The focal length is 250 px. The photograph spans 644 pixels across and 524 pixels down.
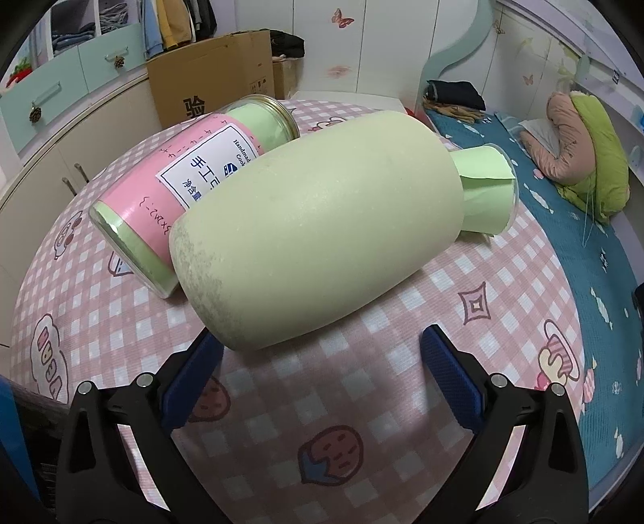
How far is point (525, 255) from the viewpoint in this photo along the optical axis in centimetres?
14.4

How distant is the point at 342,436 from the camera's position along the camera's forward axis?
8.6 centimetres

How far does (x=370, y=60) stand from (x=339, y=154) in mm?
1511

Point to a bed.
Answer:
(562,204)

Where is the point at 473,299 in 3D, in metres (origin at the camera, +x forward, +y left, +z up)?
(0.124, -0.088, -0.023)

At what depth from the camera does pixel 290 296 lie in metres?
0.071

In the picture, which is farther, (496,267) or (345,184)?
(496,267)

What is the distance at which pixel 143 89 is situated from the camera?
2.027 ft

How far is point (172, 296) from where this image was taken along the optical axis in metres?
0.125

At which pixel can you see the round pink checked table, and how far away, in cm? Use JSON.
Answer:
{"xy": [401, 383], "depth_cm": 10.0}

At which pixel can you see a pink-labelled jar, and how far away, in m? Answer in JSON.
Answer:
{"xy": [189, 194], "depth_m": 0.099}

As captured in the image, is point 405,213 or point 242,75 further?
point 242,75

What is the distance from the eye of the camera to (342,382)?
10.1cm

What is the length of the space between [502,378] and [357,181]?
0.279 feet

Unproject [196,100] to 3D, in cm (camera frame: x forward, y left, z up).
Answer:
(71.4, 48.3, 61.2)

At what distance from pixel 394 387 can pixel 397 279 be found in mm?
51

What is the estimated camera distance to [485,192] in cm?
11.3

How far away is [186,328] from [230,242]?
0.260ft

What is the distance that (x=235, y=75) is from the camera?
0.644m

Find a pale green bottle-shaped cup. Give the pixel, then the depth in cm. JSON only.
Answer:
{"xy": [323, 241], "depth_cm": 7.0}

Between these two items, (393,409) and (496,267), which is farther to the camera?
(496,267)
